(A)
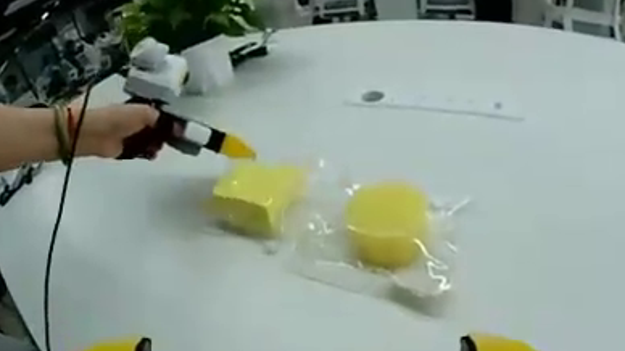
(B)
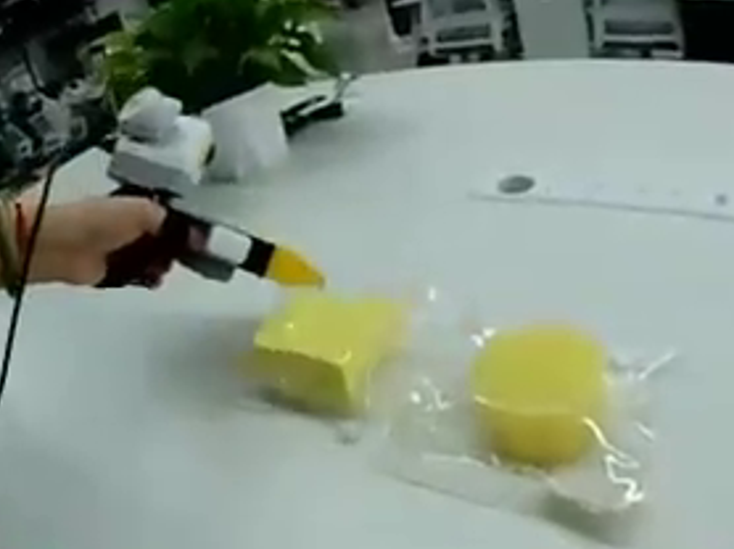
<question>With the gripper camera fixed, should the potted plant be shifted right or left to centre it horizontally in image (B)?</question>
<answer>right</answer>
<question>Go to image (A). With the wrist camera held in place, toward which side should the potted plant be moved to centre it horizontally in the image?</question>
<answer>right</answer>
